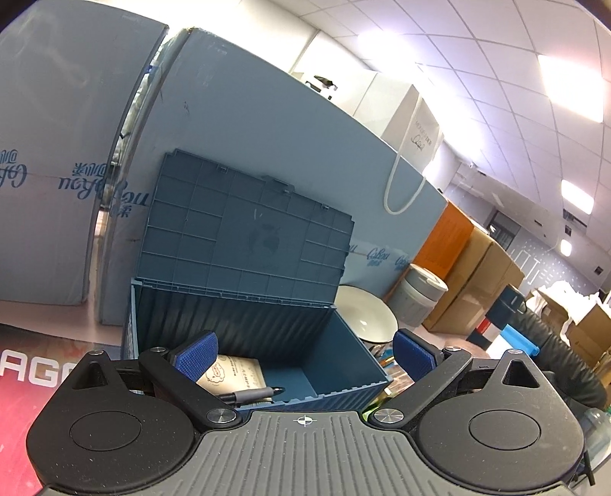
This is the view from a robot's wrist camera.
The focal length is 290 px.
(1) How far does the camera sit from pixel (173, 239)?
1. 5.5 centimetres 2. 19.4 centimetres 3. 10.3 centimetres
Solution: 2.
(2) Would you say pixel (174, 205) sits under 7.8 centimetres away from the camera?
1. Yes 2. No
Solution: 2.
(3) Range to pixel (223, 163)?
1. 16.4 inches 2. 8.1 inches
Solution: 2.
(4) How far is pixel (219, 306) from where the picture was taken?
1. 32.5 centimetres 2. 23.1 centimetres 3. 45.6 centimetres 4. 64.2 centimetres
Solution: 2.
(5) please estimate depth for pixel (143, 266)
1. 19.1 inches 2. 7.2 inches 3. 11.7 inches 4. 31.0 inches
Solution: 2.
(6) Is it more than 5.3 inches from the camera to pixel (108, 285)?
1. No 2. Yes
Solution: 2.
